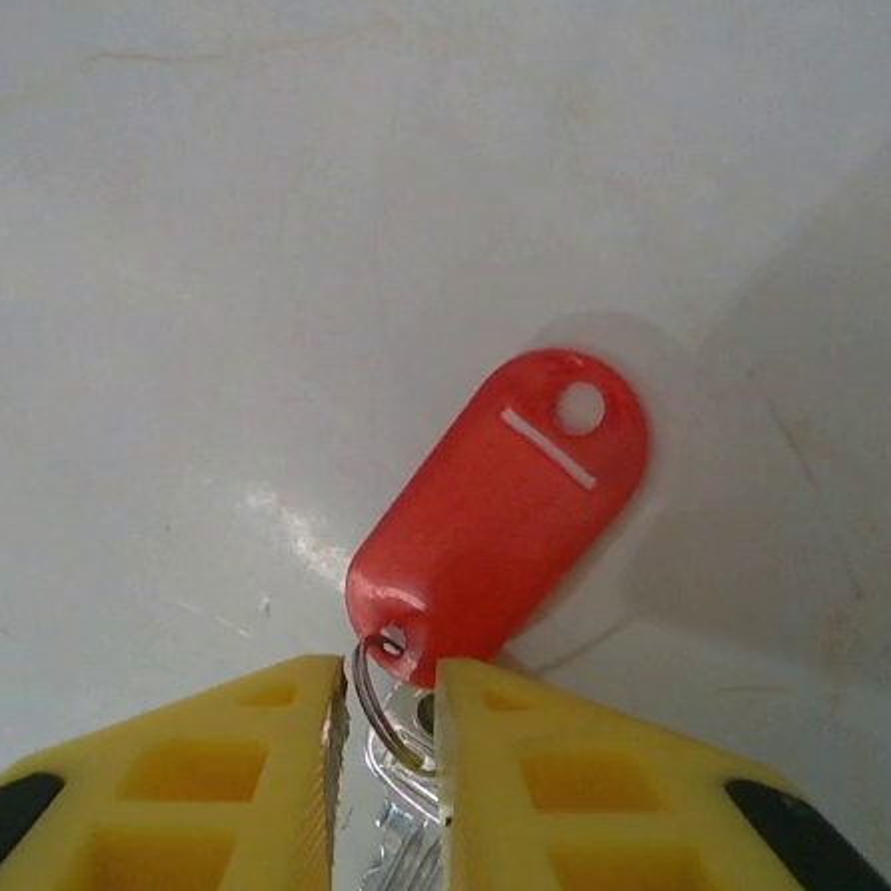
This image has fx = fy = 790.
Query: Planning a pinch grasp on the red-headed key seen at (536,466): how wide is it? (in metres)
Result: Somewhere near 0.022 m.
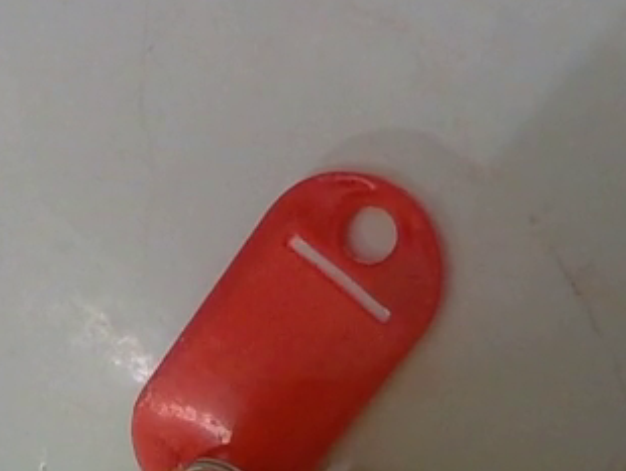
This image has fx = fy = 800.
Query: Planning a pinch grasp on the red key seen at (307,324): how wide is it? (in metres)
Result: Somewhere near 0.022 m.
